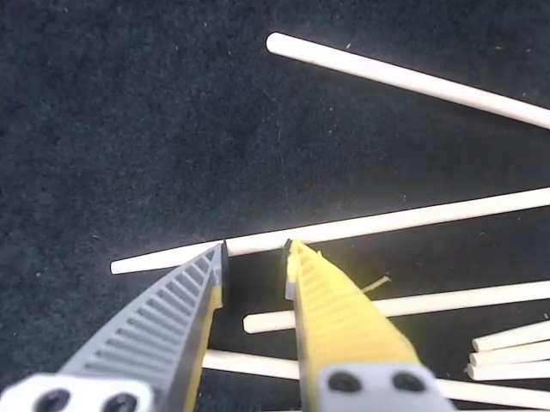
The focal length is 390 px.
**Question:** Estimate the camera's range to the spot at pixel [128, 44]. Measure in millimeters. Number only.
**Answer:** 129

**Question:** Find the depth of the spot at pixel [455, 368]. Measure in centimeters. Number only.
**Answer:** 13.7

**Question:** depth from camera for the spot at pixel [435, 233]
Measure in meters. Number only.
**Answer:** 0.135

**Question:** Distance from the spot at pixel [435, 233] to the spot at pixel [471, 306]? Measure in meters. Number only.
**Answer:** 0.029

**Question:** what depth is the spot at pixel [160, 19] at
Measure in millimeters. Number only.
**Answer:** 129

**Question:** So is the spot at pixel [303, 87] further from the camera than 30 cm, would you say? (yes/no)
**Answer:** No.

